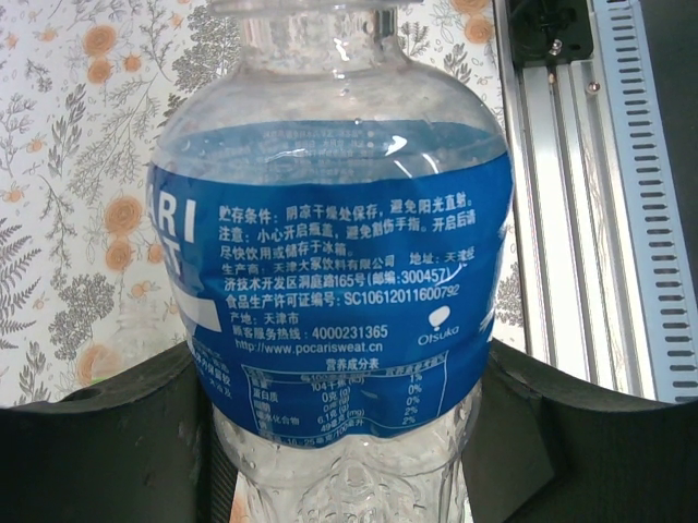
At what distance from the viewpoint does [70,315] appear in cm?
40.6

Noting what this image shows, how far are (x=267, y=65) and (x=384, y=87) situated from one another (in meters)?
0.02

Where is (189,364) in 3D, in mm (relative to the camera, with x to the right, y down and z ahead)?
(-34, 22, 92)

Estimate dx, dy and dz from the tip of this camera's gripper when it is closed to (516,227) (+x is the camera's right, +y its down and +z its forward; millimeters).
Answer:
(148, -49, 221)

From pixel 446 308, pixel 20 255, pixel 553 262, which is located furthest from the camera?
pixel 20 255

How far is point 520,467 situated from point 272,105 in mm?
74

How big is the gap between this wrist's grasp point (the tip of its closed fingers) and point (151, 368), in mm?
72

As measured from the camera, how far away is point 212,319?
0.06 meters

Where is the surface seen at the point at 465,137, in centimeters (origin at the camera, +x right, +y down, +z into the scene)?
(1.7, -1.8, 6.0)

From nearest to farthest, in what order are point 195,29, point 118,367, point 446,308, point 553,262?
point 446,308 < point 553,262 < point 118,367 < point 195,29

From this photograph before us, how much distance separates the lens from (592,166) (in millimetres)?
372

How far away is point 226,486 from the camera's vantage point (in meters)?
0.11

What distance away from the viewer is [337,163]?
5.4 cm

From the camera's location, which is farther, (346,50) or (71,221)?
(71,221)

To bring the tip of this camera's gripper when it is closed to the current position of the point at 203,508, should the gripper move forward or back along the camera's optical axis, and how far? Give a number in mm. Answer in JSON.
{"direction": "back", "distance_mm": 53}

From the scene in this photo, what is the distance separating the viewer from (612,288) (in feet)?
1.14

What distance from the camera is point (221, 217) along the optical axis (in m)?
0.05

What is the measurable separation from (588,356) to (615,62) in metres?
0.27

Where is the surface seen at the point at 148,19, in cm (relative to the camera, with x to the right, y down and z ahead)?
(-21.9, -27.3, 47.3)

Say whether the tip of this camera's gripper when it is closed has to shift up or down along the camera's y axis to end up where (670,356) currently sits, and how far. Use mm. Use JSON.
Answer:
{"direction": "down", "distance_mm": 55}

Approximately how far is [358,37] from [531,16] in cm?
41.8

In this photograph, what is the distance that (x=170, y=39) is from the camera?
463 millimetres

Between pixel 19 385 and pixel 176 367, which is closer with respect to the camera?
pixel 176 367

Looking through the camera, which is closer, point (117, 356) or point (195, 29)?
point (117, 356)

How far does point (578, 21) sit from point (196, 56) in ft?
1.25

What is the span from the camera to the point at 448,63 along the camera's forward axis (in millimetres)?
412
